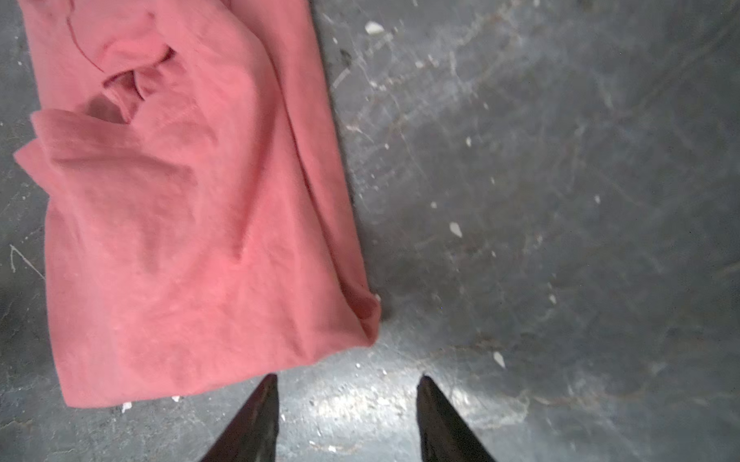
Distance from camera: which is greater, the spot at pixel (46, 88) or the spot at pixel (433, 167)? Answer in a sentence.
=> Measured from the camera, the farther of the spot at pixel (46, 88) and the spot at pixel (433, 167) is the spot at pixel (46, 88).
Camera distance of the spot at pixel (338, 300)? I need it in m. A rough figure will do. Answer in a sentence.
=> The estimated depth of the spot at pixel (338, 300) from the camera is 0.13 m.
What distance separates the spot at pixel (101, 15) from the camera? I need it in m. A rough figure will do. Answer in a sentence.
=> Looking through the camera, the spot at pixel (101, 15) is about 0.18 m away.
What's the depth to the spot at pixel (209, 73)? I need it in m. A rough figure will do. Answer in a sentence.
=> The camera sees the spot at pixel (209, 73) at a depth of 0.14 m.
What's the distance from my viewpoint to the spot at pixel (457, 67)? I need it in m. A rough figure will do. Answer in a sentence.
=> From the viewpoint of this photo, the spot at pixel (457, 67) is 0.13 m away.
